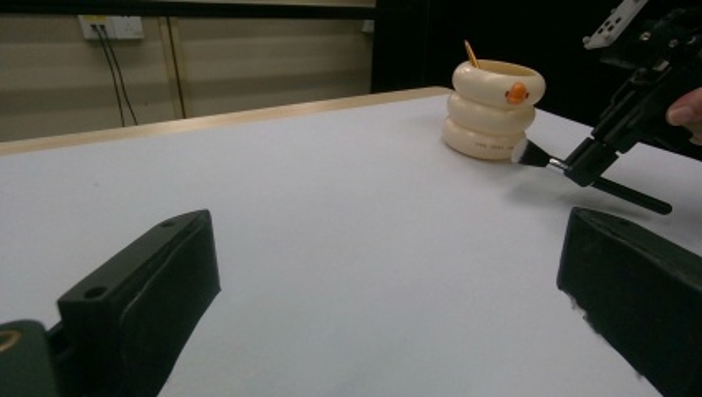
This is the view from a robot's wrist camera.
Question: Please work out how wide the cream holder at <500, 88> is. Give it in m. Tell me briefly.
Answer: roughly 0.098 metres

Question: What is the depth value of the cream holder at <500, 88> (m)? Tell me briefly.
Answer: 0.378 metres from the camera.

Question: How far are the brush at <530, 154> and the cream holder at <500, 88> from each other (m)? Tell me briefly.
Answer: About 0.082 metres, straight-line.

